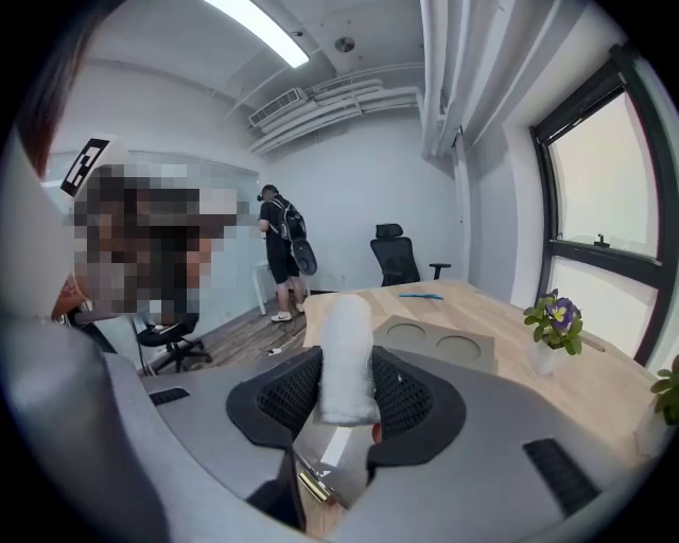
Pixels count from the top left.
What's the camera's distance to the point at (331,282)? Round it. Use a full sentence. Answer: Seen from the camera, the point at (331,282) lies at a depth of 9 feet.
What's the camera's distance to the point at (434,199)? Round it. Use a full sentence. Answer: Seen from the camera, the point at (434,199) lies at a depth of 6 feet.
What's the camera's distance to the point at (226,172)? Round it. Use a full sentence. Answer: Seen from the camera, the point at (226,172) lies at a depth of 6 feet.
